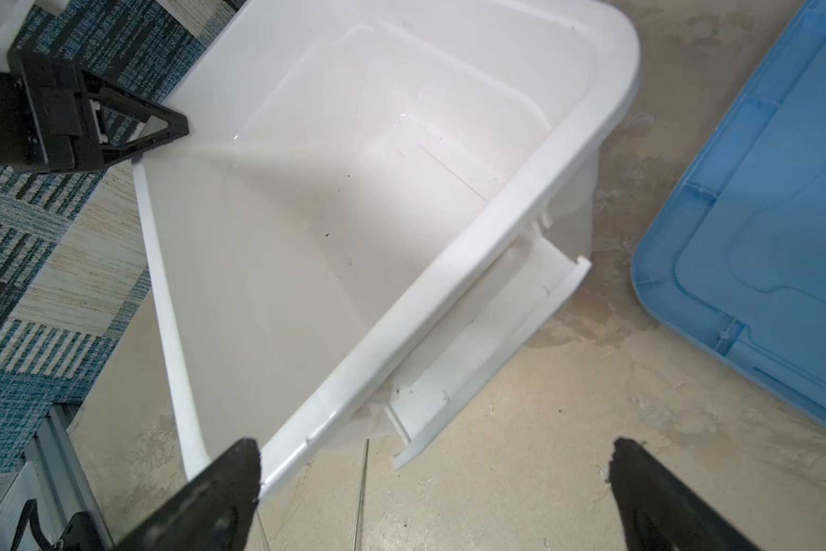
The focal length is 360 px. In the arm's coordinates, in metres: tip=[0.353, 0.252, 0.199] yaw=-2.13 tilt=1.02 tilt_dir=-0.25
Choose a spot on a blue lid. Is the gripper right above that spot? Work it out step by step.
Blue lid: at (806, 202)
Where the gripper would land: (553, 461)
Offset right in the picture ~ 0.176 m
Offset up in the picture ~ 0.131 m
Picture right, in the arm's axes = (cos(yaw), sin(yaw)) = (cos(-2.13), sin(-2.13)) = (-0.531, -0.848)
Picture up, in the arm's axes = (-sin(yaw), cos(yaw)) = (0.848, -0.531)
Move = offset right * picture right + offset up * picture up = 0.176 * (-0.531, -0.848) + 0.131 * (0.848, -0.531) = (0.018, -0.219) m
Target = tip + move = (0.353, 0.252) + (0.018, -0.219) = (0.371, 0.033) m
Distance to move = sqrt(0.018**2 + (-0.219)**2) = 0.220 m
Lined up (within 0.02 m)? 0.220 >= 0.02, so no
